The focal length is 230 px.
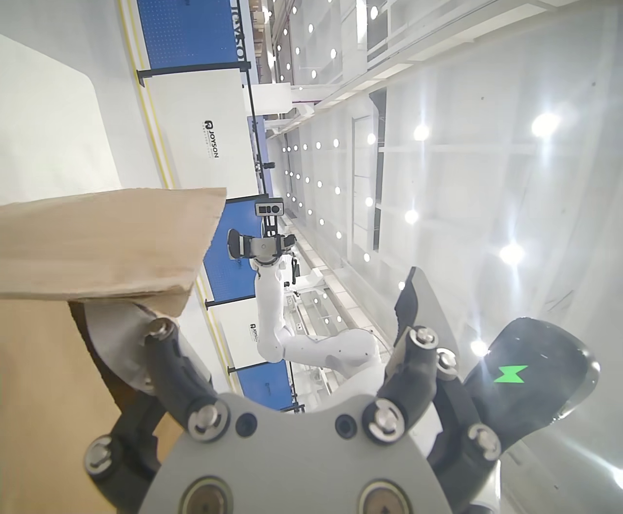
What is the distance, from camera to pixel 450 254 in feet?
13.350

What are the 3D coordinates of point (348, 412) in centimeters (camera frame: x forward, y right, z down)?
(6.1, 1.3, 4.0)

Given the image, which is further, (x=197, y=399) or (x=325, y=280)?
(x=325, y=280)

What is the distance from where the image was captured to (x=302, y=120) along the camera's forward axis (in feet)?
20.866

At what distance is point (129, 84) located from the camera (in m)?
2.037

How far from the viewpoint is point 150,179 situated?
2.277 m

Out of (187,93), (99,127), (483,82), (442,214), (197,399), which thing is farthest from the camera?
(442,214)

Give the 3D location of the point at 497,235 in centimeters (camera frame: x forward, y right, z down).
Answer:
(331.3, 294.3, -37.5)

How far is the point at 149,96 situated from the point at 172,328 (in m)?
3.194

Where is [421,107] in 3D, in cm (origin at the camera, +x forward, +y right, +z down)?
(396.7, 217.7, -270.2)

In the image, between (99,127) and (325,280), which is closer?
(99,127)

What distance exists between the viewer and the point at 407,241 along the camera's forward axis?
4854 millimetres

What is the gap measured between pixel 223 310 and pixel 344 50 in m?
5.578

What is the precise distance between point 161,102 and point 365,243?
4952mm

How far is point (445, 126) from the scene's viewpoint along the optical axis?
3676 mm

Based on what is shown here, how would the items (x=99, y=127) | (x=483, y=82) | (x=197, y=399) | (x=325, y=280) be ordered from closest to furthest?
1. (x=197, y=399)
2. (x=99, y=127)
3. (x=483, y=82)
4. (x=325, y=280)

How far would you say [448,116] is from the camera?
359.6cm

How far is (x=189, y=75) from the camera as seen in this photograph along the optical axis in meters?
2.290

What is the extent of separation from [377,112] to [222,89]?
12.192 ft

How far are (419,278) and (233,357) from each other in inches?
168.56

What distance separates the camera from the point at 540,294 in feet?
9.564

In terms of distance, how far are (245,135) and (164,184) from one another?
1091mm

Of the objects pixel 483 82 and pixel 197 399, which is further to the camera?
pixel 483 82
